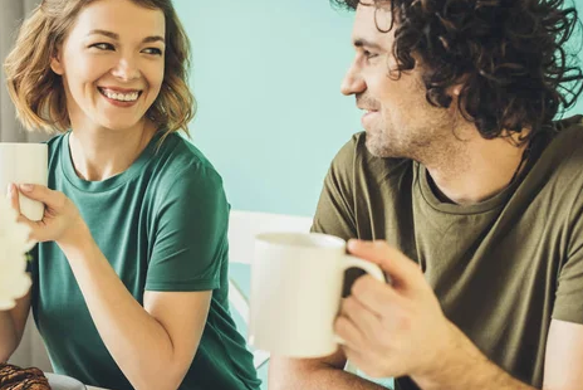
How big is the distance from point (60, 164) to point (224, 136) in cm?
119

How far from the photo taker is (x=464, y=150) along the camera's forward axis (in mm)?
1206

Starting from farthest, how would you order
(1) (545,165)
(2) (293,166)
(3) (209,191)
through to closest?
(2) (293,166) → (3) (209,191) → (1) (545,165)

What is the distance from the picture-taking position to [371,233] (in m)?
1.29

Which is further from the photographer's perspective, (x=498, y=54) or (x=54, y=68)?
(x=54, y=68)

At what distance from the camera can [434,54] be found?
1.18 meters

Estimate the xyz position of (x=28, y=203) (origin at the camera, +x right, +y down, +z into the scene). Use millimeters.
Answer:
(-407, 13, 1123)

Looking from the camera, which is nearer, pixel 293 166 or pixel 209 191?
pixel 209 191

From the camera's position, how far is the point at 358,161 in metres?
1.30

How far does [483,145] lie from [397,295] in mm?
523

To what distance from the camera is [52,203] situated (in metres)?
1.15

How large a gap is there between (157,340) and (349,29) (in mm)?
1558

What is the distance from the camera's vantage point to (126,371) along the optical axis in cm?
126

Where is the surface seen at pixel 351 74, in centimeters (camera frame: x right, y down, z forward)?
(10, -20, 124)

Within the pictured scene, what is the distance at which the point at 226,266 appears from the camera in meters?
1.60

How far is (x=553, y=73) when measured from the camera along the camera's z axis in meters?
1.26

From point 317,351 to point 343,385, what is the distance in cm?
39

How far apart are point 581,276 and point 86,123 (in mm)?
1038

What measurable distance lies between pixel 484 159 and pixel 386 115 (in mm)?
172

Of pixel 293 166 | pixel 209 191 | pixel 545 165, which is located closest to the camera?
pixel 545 165

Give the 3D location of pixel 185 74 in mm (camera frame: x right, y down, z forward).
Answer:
(-246, -278, 1691)

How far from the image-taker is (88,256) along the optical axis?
1234 mm

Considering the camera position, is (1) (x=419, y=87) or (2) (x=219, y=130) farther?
(2) (x=219, y=130)
